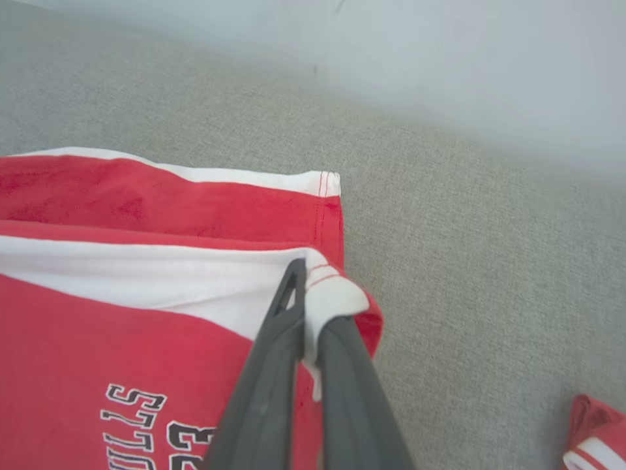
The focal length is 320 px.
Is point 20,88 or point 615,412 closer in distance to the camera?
point 615,412

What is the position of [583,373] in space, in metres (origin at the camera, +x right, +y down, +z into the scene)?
(0.177, 0.090, 0.192)

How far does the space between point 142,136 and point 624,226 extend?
0.417 metres

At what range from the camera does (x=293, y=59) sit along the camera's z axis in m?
0.489

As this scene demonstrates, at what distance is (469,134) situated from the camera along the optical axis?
0.470 m

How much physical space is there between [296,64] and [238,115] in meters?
0.247

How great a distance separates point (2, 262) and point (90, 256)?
0.056 m

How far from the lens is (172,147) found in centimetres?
27.3

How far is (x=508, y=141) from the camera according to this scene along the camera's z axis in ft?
1.486

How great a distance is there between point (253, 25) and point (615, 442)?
0.570m

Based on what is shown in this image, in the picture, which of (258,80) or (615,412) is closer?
(615,412)

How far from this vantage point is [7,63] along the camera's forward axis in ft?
1.072

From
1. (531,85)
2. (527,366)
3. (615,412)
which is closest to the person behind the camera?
(615,412)

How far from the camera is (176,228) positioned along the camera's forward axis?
0.226 metres

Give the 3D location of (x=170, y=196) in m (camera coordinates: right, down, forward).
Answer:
(-0.107, -0.028, 0.241)

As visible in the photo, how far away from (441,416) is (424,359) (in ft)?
0.111

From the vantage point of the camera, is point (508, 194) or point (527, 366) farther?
point (508, 194)

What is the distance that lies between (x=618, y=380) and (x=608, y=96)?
0.336m

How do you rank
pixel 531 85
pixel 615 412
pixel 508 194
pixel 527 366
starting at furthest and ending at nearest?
pixel 531 85 > pixel 508 194 > pixel 527 366 > pixel 615 412

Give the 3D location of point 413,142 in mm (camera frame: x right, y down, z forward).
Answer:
(92, -85, 297)

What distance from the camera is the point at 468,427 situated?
17.6 centimetres

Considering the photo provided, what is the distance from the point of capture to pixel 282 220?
0.240m

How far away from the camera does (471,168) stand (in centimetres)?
28.2
